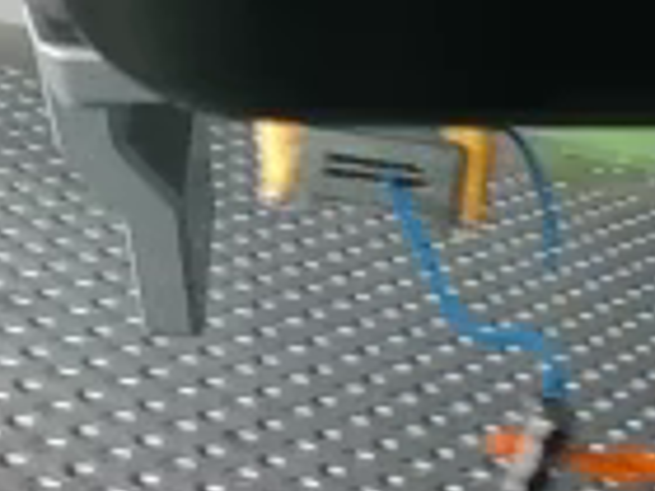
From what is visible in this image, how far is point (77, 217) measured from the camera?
573mm

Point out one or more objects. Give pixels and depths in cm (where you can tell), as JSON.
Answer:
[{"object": "clip post", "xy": [540, 474], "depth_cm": 19.7}, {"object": "connector", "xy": [367, 170], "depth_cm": 38.7}, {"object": "cable", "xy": [460, 320]}]

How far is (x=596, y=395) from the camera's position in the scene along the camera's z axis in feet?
1.788

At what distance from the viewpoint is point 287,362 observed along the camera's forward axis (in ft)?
1.686

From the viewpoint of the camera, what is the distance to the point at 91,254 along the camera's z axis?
549mm

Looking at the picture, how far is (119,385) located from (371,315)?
122 mm

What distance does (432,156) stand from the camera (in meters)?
0.384

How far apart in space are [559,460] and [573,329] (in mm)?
401

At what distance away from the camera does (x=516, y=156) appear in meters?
0.754

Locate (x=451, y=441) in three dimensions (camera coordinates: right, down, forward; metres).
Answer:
(0.043, 0.068, 0.491)

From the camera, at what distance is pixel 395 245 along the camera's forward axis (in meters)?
0.619

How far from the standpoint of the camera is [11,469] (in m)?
0.423

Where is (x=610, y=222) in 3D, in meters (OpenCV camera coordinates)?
(0.141, -0.012, 0.704)
